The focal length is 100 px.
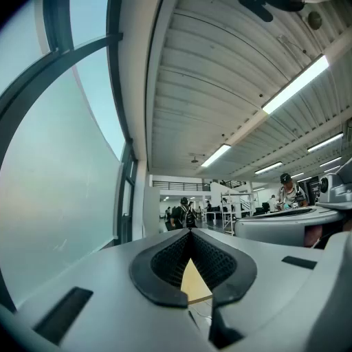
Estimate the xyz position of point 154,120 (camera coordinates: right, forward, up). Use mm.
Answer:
(-418, 1871, 1070)

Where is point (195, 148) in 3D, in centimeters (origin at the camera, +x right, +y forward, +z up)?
(52.5, 276.2, 74.7)

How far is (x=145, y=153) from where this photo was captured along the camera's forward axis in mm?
2529

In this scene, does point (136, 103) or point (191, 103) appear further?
point (191, 103)

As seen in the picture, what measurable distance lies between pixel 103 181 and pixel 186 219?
66.17 inches

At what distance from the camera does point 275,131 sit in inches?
67.55

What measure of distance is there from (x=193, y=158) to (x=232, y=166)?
1779 mm

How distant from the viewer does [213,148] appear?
2681 mm

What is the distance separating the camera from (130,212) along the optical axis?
7.624 ft

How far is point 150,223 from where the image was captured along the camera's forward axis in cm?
237.8

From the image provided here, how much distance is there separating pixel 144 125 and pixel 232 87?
1.52 m

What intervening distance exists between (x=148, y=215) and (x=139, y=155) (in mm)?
1528

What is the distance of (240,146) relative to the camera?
2478 mm

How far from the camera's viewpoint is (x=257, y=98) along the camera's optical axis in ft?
3.78

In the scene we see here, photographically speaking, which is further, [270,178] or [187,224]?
[270,178]

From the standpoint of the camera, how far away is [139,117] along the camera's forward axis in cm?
148.4

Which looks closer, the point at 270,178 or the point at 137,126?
the point at 137,126
